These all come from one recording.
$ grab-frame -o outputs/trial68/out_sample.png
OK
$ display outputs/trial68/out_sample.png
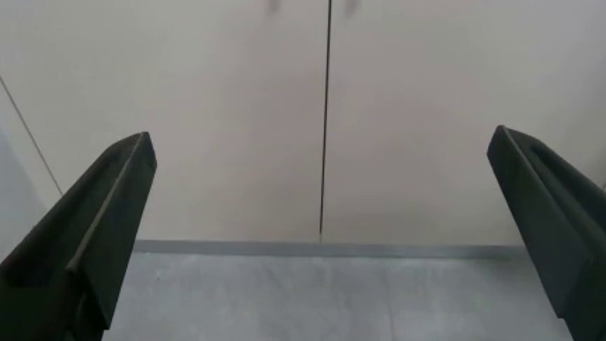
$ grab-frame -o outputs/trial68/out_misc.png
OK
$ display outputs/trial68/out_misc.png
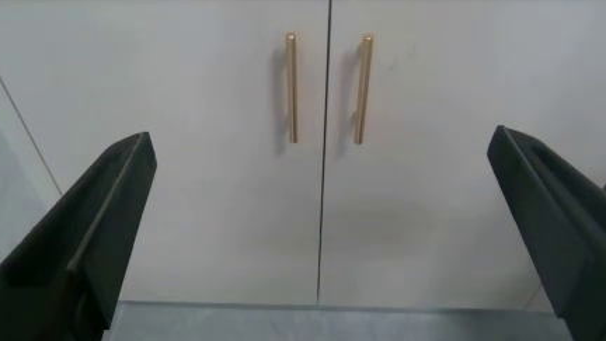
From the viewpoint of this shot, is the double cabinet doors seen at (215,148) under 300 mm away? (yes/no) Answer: no
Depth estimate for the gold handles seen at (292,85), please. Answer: 482 mm
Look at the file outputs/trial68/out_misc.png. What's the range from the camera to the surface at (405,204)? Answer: 663 mm
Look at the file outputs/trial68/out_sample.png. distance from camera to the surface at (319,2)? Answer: 454 mm
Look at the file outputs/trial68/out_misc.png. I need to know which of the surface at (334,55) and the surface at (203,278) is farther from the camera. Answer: the surface at (203,278)
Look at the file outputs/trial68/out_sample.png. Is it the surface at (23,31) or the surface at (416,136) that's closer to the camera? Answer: the surface at (23,31)
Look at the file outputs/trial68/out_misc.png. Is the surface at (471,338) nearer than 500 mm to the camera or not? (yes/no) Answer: no
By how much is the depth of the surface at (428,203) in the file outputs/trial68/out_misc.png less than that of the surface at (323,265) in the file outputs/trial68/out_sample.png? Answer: 172 mm
